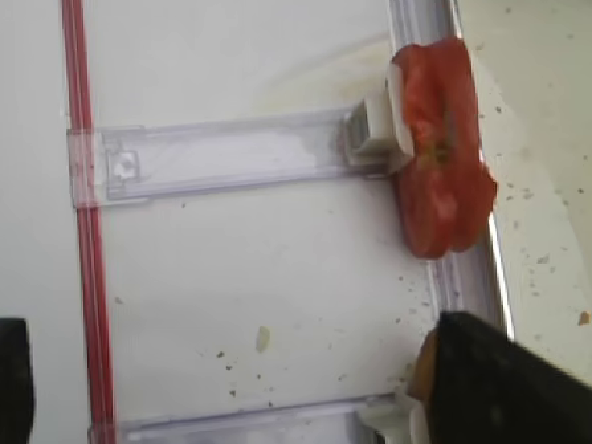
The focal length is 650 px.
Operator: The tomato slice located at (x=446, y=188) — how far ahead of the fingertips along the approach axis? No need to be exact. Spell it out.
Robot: six inches
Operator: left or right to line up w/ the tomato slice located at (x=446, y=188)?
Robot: right
